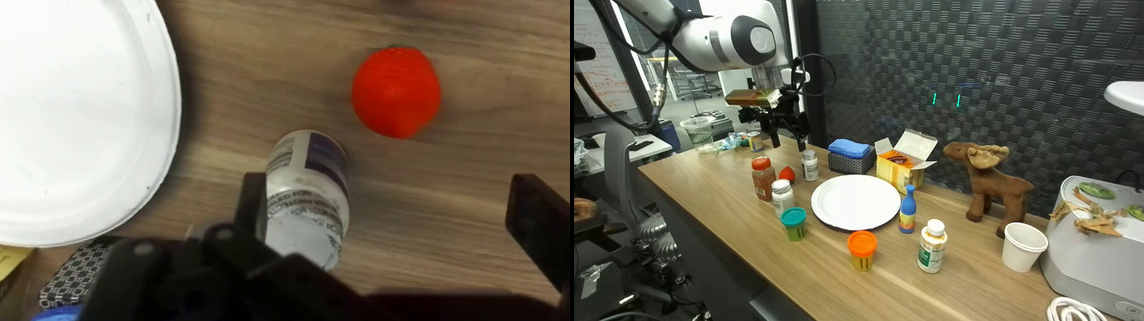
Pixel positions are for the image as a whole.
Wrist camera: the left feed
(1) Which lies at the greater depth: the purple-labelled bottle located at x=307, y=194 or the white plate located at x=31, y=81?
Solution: the white plate
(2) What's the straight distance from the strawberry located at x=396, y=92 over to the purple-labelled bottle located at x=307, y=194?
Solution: 6.1 centimetres
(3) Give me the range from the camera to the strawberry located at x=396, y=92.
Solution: 20.6 centimetres
